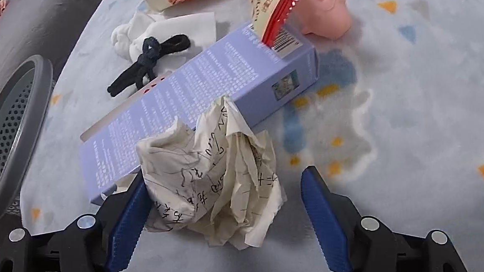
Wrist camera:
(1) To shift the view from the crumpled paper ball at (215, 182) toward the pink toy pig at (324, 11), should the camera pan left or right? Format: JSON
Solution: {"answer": "right"}
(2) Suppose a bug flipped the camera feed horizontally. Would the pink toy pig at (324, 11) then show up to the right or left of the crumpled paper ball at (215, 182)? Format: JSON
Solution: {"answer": "left"}
